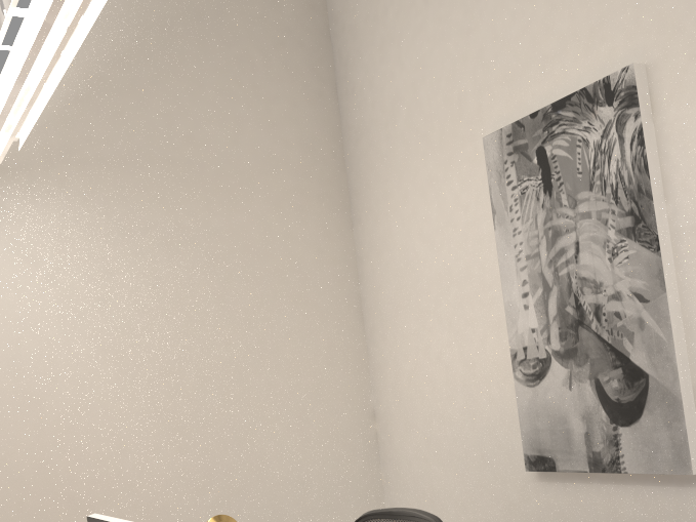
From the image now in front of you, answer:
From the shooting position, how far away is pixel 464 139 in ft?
11.2

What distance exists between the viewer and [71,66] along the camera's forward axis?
146 inches

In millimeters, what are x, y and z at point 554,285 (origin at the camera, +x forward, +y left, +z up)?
(2925, -670, -80)

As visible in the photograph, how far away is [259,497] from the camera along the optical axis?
3.74m

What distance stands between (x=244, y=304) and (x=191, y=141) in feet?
2.35

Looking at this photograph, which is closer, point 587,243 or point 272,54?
point 587,243

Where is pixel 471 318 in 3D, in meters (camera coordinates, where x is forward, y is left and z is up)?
(3.41, -0.46, -0.22)

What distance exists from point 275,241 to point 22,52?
1738 mm

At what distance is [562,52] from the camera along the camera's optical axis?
294 cm

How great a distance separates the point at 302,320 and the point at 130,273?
764mm

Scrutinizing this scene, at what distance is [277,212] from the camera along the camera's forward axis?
4018 mm

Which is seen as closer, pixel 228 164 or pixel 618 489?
pixel 618 489

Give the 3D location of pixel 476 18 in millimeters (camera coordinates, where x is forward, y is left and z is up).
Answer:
(3339, -468, 879)

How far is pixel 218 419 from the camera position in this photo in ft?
12.2

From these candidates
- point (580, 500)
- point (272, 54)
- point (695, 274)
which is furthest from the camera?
point (272, 54)

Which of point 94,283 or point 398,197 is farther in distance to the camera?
point 398,197

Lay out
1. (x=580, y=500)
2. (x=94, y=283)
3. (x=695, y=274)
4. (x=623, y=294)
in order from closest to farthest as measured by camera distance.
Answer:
1. (x=695, y=274)
2. (x=623, y=294)
3. (x=580, y=500)
4. (x=94, y=283)

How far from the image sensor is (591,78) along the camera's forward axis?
2.82 metres

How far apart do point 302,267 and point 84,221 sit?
36.9 inches

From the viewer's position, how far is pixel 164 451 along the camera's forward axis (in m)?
3.59

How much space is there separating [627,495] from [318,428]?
1555 mm

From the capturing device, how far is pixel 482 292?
334cm

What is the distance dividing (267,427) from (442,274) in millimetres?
990
